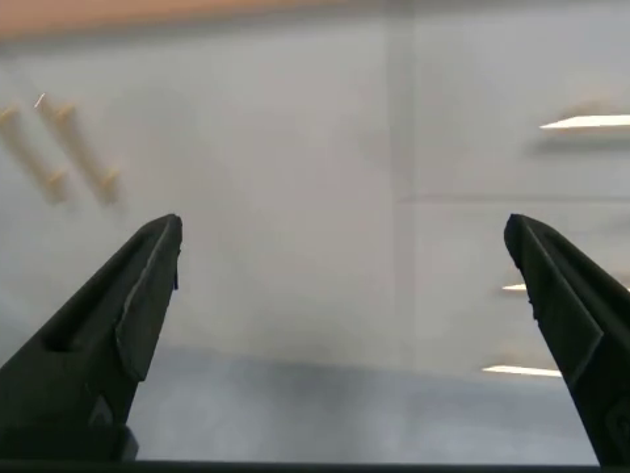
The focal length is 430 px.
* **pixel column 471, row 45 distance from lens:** 35.9 cm.
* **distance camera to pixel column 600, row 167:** 42.4 cm.
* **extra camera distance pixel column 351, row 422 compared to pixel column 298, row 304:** 16.9 cm.
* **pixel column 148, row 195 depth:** 56.8 cm.
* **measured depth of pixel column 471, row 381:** 89.5 cm.
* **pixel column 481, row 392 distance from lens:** 87.5 cm.
